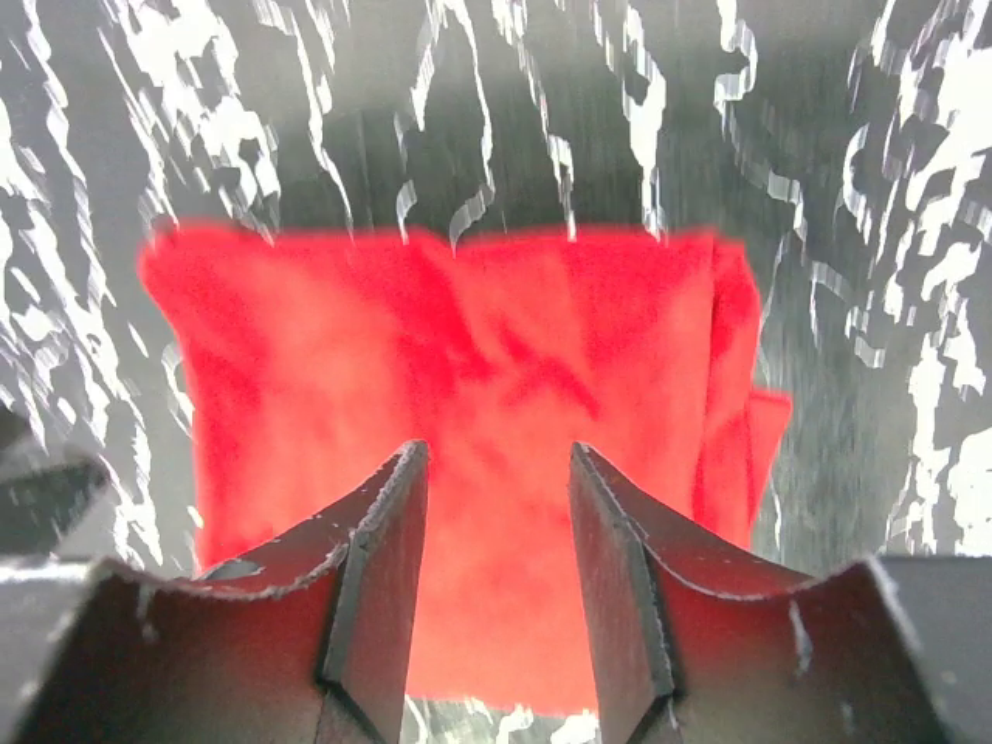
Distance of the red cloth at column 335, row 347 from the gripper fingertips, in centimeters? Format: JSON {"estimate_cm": 14}
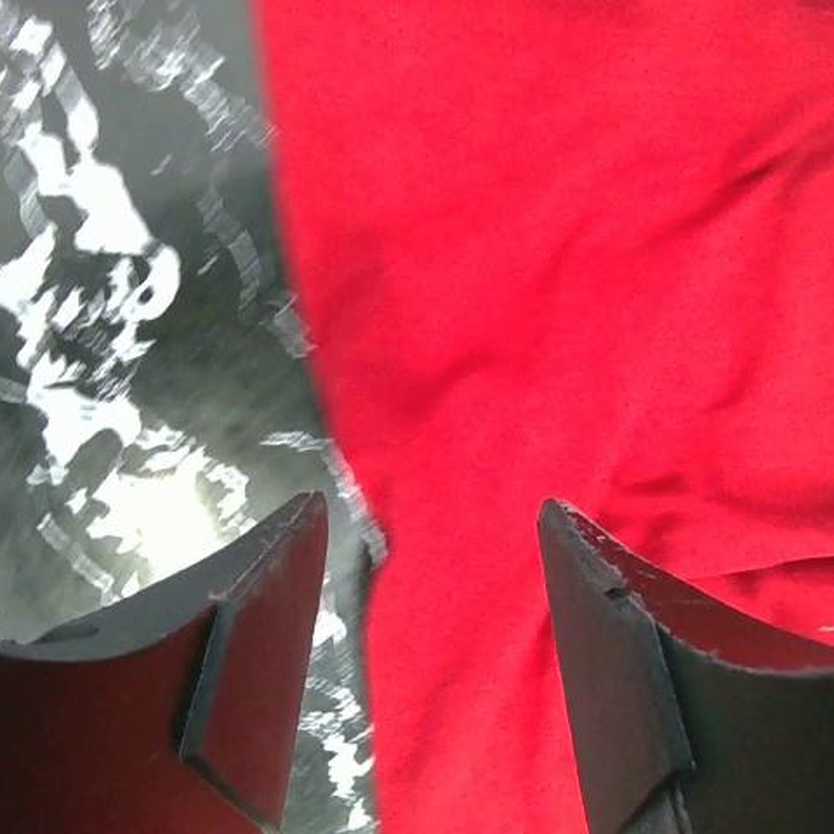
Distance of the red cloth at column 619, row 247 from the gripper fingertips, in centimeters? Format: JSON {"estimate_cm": 13}
